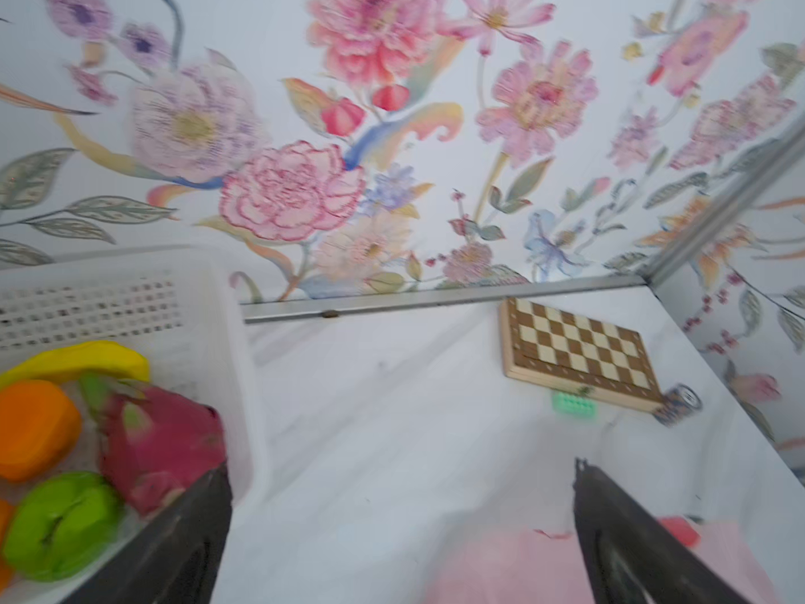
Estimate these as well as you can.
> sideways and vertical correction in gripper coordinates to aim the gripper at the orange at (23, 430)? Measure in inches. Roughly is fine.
12 in left / 6 in down
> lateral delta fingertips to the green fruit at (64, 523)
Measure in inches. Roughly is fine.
10 in left
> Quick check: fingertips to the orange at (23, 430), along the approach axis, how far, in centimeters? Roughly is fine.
16 cm
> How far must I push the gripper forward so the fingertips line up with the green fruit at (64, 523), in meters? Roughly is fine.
0.11 m
